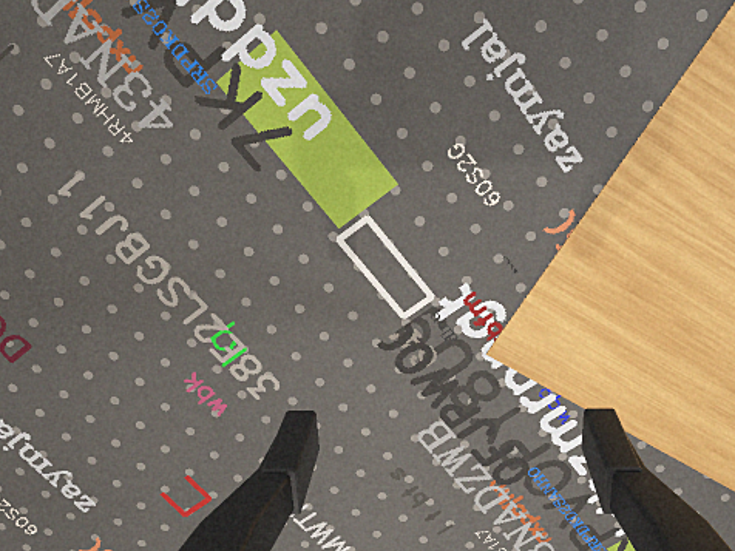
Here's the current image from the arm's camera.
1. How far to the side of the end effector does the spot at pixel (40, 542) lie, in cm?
17.5 left
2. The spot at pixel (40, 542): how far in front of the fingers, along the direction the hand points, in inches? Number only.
2.4
